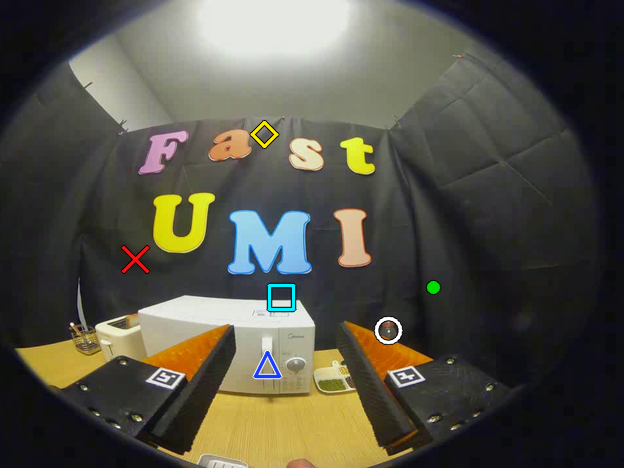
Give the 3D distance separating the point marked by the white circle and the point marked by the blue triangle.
Close to 0.284 m.
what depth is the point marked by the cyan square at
It's roughly 0.795 m from the lens.
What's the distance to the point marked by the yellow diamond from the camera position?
About 0.965 m.
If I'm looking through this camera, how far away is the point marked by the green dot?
I'd estimate 0.738 m.
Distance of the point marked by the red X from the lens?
It's roughly 0.693 m from the lens.
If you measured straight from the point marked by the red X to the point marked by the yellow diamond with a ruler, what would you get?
Close to 0.936 m.
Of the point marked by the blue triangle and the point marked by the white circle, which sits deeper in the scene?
It would be the point marked by the white circle.
